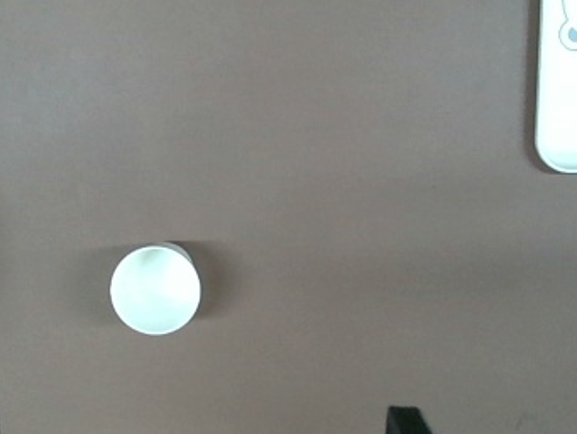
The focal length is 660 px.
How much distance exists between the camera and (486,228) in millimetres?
665

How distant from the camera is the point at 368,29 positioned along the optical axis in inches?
24.72

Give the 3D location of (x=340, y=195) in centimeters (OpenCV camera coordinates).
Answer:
(5.0, -2.1, 64.6)

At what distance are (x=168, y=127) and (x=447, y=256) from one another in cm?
30.2

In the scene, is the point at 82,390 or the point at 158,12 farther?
the point at 82,390

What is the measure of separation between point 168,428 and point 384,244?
0.933 feet

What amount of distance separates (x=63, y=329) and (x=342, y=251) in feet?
0.94

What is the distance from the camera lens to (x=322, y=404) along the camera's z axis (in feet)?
2.21

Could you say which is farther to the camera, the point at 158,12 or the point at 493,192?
the point at 493,192

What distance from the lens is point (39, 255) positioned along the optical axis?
0.63 metres

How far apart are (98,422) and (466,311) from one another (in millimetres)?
385

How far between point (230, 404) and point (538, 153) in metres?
0.39

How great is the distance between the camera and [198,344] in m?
0.65

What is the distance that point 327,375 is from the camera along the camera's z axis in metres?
0.67

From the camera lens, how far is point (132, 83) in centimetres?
61.3

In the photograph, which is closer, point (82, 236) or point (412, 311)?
point (82, 236)

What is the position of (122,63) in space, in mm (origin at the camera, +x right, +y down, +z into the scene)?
(-158, -146, 609)

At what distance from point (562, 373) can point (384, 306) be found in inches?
7.74

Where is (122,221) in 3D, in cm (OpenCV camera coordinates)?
(-16.2, 0.4, 62.9)

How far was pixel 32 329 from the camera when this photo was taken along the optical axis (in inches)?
25.00

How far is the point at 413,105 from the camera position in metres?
0.64
